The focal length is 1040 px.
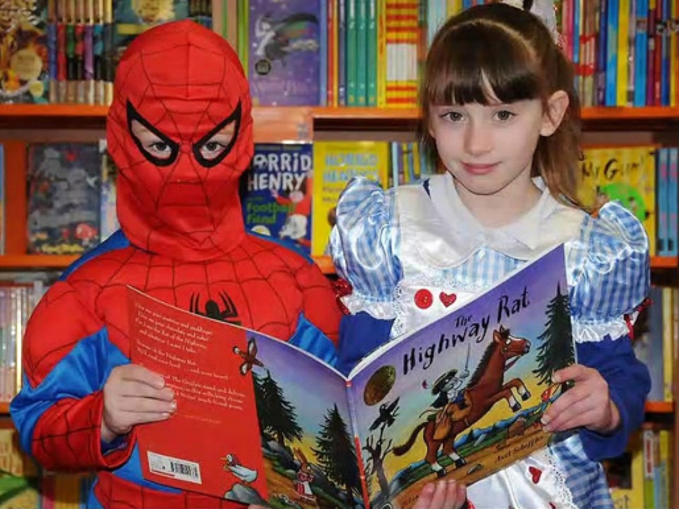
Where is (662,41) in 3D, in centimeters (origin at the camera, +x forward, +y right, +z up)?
(239, 75, 50)

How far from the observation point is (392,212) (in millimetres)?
1457

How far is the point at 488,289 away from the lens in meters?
1.23

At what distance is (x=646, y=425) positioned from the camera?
8.20 ft

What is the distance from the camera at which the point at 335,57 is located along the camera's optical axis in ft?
7.86

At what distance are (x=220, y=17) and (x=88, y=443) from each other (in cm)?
123

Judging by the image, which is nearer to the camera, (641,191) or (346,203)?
(346,203)

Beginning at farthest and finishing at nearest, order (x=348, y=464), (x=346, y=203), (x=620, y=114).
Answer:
(x=620, y=114)
(x=346, y=203)
(x=348, y=464)

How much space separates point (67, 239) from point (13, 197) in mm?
161

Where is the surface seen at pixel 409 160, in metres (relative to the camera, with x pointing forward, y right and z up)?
(2.43, 0.16, 0.22)

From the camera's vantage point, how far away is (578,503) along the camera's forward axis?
1.39m

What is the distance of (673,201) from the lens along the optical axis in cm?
240

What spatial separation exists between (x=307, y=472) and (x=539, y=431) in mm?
295

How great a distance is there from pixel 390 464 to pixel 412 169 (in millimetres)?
1280

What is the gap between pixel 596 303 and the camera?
1400mm

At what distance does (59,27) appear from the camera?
7.85 feet

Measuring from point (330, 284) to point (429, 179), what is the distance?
0.23 metres

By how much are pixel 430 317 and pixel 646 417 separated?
4.31 ft

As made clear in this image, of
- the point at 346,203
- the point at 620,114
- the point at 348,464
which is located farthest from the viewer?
the point at 620,114

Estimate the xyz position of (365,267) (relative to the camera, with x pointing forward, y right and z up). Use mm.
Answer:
(1426, 36, -17)

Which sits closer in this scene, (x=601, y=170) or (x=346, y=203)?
(x=346, y=203)

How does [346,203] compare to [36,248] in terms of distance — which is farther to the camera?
[36,248]

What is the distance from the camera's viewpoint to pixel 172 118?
4.81ft
